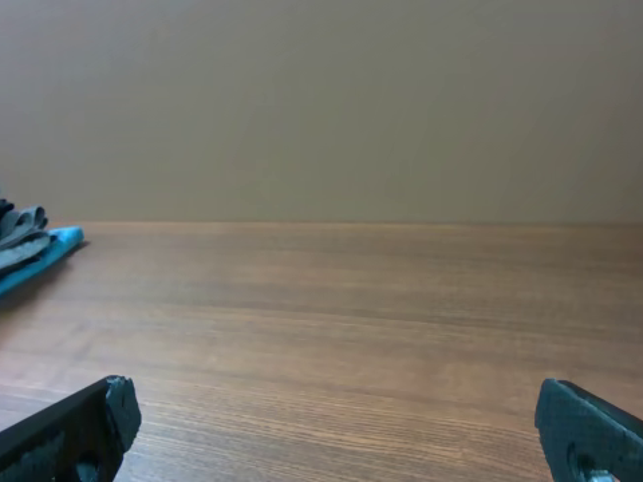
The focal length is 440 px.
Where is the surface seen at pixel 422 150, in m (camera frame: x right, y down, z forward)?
(0.134, -0.119, 0.567)

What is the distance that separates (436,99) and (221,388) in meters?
0.409

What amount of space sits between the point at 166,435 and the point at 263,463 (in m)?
0.083

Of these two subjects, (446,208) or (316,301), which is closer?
(316,301)

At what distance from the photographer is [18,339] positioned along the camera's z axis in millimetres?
471

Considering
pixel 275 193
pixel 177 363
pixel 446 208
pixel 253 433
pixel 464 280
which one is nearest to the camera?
pixel 253 433

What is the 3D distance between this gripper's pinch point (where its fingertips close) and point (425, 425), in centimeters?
24.4

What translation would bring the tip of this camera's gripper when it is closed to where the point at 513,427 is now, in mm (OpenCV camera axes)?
(130, 95, 200)

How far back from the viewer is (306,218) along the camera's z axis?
0.668m

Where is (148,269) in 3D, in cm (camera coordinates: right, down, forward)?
(-22.8, 3.8, 58.2)

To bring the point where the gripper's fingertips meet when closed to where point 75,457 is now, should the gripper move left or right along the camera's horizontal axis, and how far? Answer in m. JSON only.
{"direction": "left", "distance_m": 0.046}

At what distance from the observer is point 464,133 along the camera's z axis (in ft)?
1.776

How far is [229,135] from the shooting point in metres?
0.636

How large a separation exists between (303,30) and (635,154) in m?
0.426

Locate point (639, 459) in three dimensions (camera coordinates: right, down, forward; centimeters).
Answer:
(4.9, 3.3, 6.4)

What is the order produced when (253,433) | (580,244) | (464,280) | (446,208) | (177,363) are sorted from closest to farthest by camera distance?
(253,433) < (177,363) < (464,280) < (580,244) < (446,208)

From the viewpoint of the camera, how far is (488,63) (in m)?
0.495

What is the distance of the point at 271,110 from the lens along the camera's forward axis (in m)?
0.599

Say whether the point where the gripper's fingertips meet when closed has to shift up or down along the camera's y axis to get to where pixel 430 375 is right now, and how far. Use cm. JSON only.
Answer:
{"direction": "down", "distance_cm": 7.4}

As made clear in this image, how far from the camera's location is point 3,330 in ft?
1.612

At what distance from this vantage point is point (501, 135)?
0.529m

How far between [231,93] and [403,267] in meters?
0.336

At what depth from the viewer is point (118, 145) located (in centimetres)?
69.7

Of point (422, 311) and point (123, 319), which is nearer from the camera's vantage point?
point (422, 311)

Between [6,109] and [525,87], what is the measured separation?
2.594 feet

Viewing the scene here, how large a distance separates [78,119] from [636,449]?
2.614 ft

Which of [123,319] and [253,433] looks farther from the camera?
[123,319]
